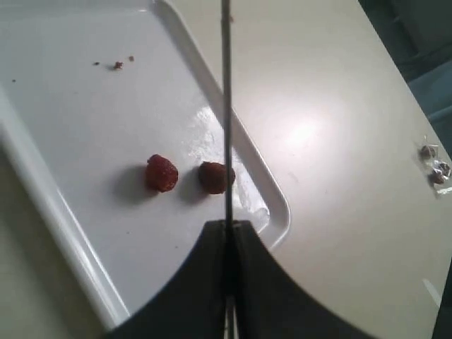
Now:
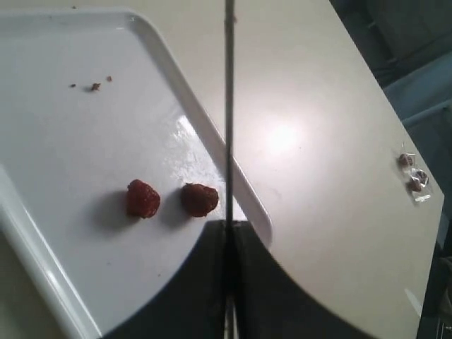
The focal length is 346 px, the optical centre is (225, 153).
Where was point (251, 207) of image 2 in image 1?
[267, 189]
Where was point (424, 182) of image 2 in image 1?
[447, 174]
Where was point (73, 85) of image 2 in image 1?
[97, 63]
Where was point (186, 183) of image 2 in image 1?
[204, 162]
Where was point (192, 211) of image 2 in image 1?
[209, 188]
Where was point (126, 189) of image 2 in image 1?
[145, 163]
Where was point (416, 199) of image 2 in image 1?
[438, 191]
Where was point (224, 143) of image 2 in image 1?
[241, 125]
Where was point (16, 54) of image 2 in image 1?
[44, 32]
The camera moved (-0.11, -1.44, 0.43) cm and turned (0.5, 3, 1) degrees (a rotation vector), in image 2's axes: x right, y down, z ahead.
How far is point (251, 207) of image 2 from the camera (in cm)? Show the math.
Same point in image 1: (267, 189)
Lens distortion: small
Without the rotation = (267, 189) rotated by (-0.5, -3, -1) degrees = (249, 191)
Shift in y = 191 − 207 = -16 px
Pixels from centre = 191 − 153 = 38 px
Depth = (focal length × move down − pixels from centre × move ahead) / shift = (346 × (-1.44) − 38 × 0.43) / (-16) = (-498.24 − 16.34) / (-16) = -514.58 / (-16) = 32.2 cm
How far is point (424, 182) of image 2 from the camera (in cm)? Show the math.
Same point in image 1: (447, 174)
Lens distortion: small
Without the rotation = (447, 174) rotated by (-0.5, -3, -1) degrees = (423, 173)
Shift in y = 173 − 182 = -9 px, too small to triangulate
Depth by eye ≈ 64.4 cm
